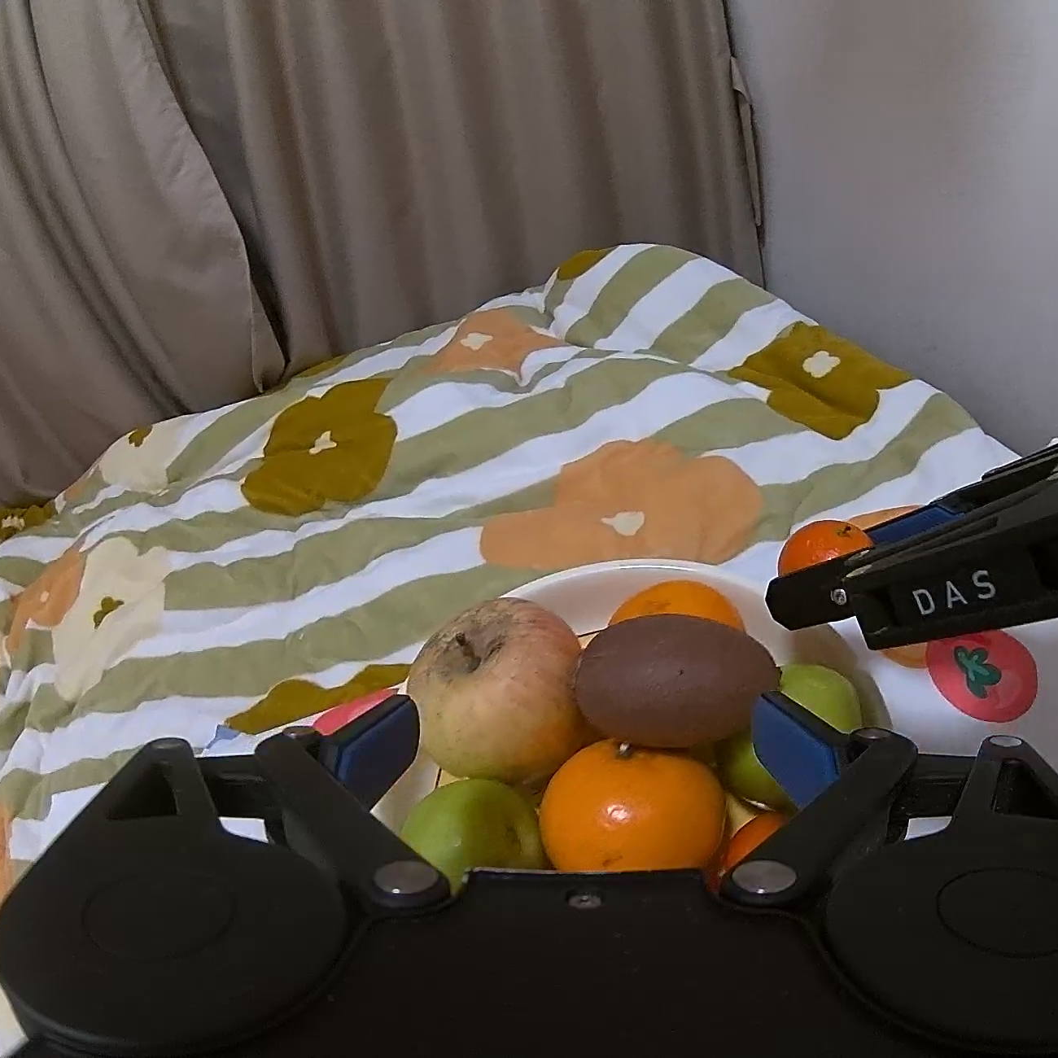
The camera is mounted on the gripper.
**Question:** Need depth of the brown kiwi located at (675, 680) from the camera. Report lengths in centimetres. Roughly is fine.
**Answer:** 18 cm

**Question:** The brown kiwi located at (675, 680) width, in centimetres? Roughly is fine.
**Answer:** 4 cm

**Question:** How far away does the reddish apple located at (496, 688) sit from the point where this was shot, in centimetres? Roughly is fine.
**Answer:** 20 cm

